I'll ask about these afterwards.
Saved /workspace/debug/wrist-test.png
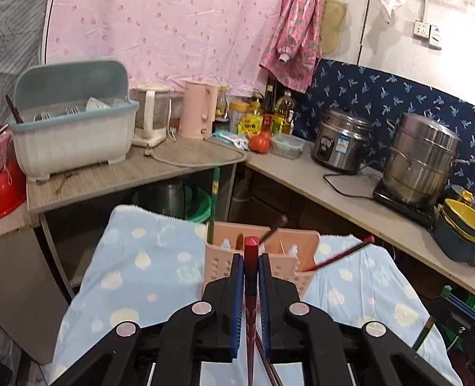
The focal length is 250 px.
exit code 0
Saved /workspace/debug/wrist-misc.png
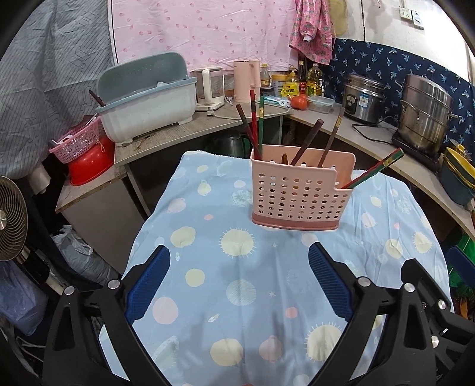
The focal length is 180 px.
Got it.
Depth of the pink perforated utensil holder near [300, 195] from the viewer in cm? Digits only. 29.5
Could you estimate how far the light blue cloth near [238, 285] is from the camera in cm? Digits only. 27.0
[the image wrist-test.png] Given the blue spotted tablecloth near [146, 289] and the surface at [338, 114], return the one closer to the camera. blue spotted tablecloth near [146, 289]
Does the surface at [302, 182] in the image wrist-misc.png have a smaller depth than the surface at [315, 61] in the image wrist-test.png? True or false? True
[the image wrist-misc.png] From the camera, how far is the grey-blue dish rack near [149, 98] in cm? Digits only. 52.7
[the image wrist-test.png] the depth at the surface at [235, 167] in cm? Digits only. 102.3
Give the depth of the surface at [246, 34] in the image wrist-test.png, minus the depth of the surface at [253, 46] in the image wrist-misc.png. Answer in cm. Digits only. 28.8
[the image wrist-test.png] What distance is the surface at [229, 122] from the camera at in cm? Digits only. 121.5
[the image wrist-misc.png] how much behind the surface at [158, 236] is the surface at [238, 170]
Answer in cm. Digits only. 15.0
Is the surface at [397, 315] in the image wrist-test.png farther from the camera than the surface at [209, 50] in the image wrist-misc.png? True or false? False
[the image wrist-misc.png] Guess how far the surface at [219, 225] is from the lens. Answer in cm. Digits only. 36.5
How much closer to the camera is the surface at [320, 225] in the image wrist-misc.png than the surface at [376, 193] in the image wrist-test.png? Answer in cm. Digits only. 49.4
